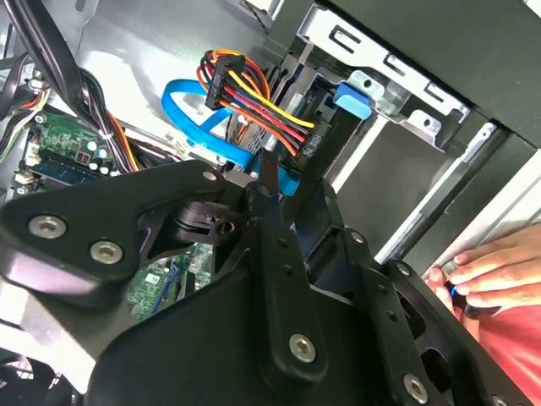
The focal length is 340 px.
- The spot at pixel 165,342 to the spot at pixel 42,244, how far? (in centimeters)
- I'd say 3.0 cm.
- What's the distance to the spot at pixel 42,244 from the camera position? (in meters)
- I'd say 0.063 m.
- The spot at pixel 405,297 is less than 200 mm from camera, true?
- Yes.
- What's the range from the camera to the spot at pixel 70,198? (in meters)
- That's 0.076 m.
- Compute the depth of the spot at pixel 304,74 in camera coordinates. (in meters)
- About 0.163 m from the camera.
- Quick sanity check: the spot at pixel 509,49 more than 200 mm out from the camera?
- No.
